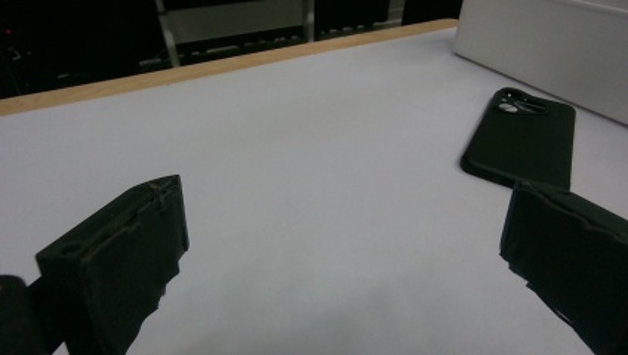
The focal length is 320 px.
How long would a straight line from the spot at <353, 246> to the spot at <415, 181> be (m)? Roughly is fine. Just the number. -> 0.08
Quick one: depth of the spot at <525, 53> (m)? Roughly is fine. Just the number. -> 0.37
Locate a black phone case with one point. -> <522, 136>
